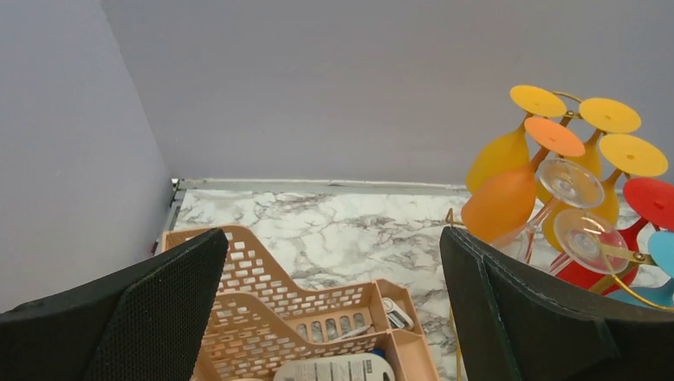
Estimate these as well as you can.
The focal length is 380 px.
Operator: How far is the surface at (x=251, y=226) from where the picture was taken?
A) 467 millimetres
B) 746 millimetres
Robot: B) 746 millimetres
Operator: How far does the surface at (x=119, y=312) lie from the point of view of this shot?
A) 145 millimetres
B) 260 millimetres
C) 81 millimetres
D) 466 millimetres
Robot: C) 81 millimetres
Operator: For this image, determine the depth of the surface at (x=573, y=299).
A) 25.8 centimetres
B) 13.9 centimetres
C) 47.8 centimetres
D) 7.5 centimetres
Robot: D) 7.5 centimetres
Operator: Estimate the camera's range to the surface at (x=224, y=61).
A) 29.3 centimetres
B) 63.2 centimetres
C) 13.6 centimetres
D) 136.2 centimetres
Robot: B) 63.2 centimetres
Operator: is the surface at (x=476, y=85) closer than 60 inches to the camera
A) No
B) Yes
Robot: B) Yes
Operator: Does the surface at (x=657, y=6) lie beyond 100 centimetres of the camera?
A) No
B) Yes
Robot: A) No
